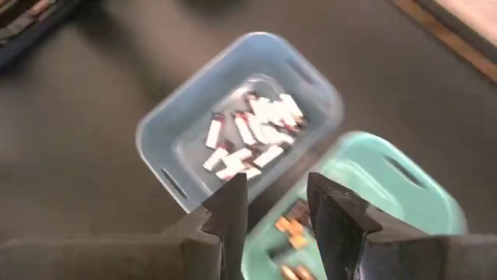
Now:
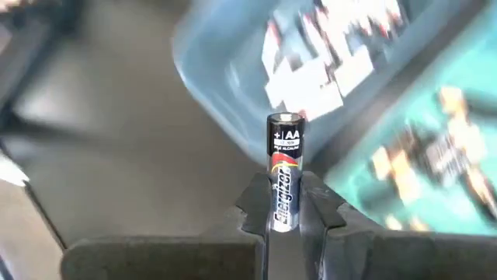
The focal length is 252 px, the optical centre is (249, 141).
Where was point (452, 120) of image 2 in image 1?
hidden
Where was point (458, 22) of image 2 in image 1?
[333, 136]
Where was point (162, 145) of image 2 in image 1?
[107, 198]
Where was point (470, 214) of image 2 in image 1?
hidden
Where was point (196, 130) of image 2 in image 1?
[142, 188]
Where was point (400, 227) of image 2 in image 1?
[292, 273]
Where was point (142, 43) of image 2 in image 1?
[97, 104]
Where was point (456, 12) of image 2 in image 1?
[332, 128]
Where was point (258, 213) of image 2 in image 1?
on the gripper
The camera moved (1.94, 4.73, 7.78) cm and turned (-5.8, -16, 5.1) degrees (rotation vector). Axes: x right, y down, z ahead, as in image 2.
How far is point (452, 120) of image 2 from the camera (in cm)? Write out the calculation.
Same point in image 1: hidden, so can't triangulate
Depth ≈ 20.5 cm
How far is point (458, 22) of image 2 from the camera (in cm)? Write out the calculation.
Same point in image 1: (333, 136)
Lens distortion: small
Corrected for the turn = (333, 136) rotated by (5.8, 16, -5.1) degrees = (421, 95)
Shift in y = 95 - 22 = 73 px
Pixels from centre = 95 - 141 = -46 px
Depth = (focal length · move down - pixels from centre · move ahead) / shift = (252 · 4.73 - (-46) · 7.78) / 73 = (1191.96 - (-357.88)) / 73 = 1549.84 / 73 = 21.2 cm
